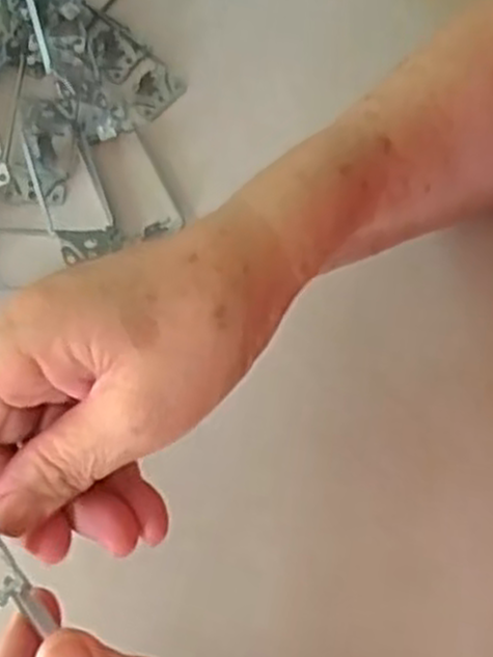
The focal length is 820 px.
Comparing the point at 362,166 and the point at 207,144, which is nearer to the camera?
the point at 362,166

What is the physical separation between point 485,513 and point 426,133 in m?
0.166

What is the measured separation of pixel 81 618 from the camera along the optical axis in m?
0.357

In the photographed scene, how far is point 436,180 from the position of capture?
34.3 centimetres

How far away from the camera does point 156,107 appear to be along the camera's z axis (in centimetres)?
45.5

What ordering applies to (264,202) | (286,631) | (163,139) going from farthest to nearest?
(163,139) → (286,631) → (264,202)

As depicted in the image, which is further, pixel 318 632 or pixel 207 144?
pixel 207 144

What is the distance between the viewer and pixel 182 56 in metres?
0.466

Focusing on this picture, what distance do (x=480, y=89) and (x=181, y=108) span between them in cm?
18.4

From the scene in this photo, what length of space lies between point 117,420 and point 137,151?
214 millimetres

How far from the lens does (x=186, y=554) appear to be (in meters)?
0.371

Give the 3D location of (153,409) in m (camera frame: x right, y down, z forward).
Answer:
(-0.030, 0.024, 0.270)

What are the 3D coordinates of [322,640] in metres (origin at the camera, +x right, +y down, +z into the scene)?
(0.030, 0.122, 0.367)

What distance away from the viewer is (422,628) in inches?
14.52

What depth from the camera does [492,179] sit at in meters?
0.366

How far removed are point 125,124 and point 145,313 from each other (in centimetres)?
21.5

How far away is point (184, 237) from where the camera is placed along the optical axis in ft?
0.931

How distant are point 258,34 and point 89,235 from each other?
6.91 inches

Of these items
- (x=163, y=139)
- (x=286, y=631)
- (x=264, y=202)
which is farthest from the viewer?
(x=163, y=139)

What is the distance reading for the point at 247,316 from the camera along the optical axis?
0.910ft

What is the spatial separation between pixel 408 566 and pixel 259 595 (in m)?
0.064

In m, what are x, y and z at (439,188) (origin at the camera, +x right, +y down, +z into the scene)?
(0.083, -0.061, 0.348)
